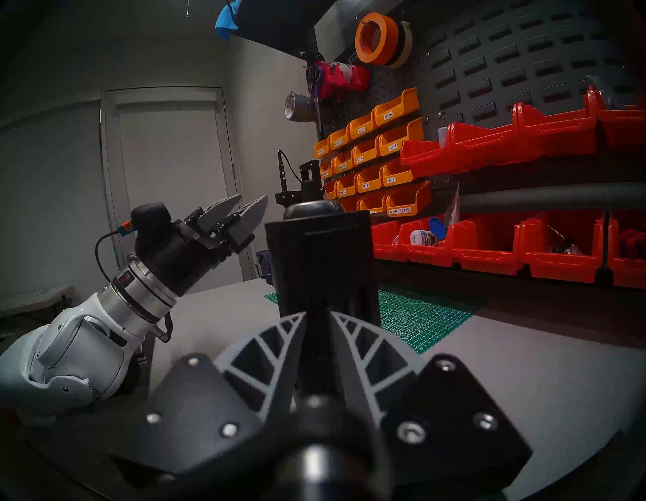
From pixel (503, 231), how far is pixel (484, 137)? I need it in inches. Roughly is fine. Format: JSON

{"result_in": 8}

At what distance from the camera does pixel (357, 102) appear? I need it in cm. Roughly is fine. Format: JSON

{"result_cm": 73}

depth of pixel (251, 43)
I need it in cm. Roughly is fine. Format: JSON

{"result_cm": 159}

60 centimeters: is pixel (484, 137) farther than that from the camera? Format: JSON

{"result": false}

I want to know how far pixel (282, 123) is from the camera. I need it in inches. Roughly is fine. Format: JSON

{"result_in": 56}

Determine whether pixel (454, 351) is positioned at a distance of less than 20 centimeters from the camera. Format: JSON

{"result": false}

